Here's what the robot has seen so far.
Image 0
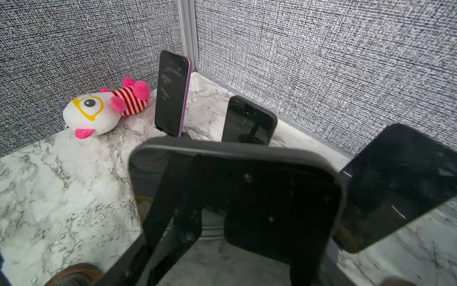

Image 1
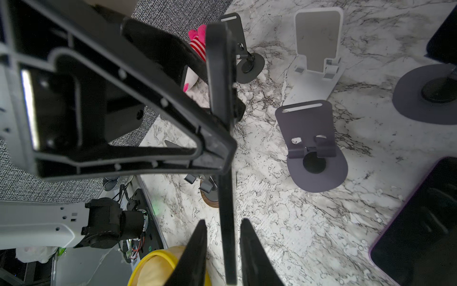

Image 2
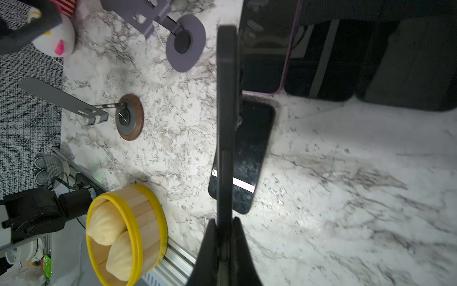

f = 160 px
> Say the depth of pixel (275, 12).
19.1 cm
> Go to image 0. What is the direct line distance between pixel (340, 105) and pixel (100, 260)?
54.6 cm
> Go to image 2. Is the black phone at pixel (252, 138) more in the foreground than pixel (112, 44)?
yes
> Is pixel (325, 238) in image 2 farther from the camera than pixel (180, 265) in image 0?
yes
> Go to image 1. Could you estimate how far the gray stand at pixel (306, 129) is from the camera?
20.0 cm
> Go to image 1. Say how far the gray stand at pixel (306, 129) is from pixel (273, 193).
13.3 cm
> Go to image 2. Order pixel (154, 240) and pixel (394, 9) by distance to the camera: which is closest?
pixel (394, 9)
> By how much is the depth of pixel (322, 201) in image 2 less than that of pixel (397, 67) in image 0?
10.6 cm
